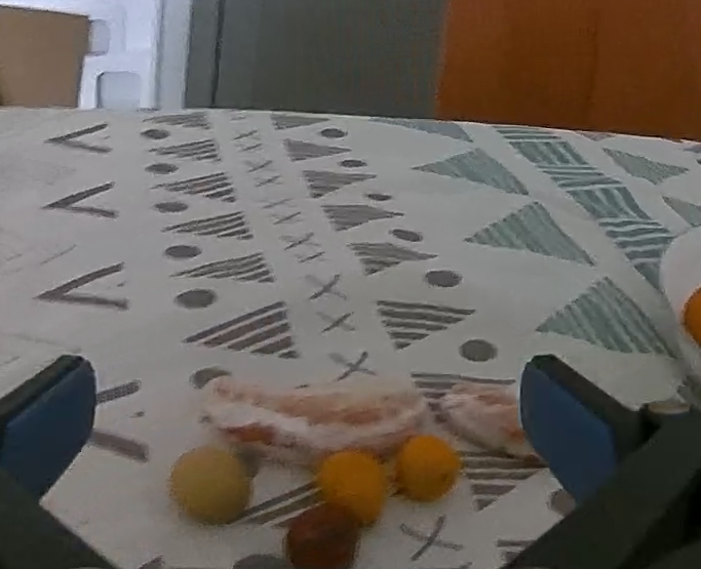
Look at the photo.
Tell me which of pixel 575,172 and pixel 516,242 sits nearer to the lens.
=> pixel 516,242
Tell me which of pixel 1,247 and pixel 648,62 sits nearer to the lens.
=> pixel 1,247
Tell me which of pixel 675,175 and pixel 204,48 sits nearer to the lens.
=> pixel 675,175
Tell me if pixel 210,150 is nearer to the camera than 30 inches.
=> yes
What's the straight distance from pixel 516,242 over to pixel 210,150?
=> roughly 8.0 inches
